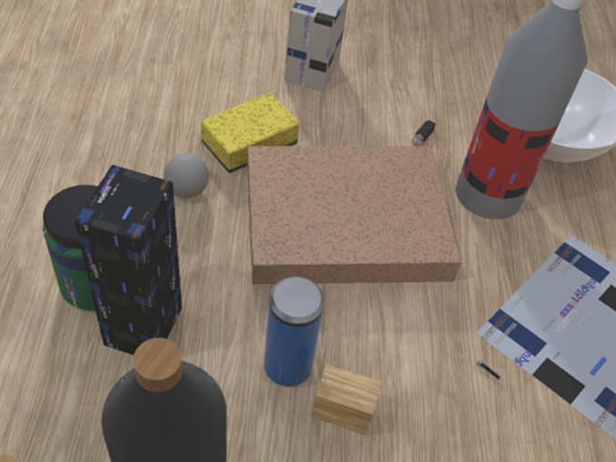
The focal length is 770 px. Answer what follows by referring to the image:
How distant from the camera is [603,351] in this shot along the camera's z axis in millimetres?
883

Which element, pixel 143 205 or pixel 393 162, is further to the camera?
pixel 393 162

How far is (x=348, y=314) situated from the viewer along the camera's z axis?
2.898 ft

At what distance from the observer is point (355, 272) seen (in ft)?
2.937

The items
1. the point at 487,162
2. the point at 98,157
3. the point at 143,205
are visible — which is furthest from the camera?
the point at 98,157

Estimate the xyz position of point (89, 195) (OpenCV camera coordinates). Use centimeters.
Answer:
(-22.9, -3.7, 79.6)

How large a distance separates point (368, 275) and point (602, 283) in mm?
289

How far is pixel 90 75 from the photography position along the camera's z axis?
1.105 meters

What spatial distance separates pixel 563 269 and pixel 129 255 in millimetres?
545

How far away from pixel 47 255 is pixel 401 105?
539 mm

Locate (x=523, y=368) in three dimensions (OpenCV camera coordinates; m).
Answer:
(0.238, 0.151, 0.859)

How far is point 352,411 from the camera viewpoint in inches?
30.02

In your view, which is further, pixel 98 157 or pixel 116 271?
pixel 98 157

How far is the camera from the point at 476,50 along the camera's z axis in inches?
47.88

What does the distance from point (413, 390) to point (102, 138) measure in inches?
20.82

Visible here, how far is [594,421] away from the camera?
2.710ft

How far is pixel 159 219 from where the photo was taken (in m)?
0.695
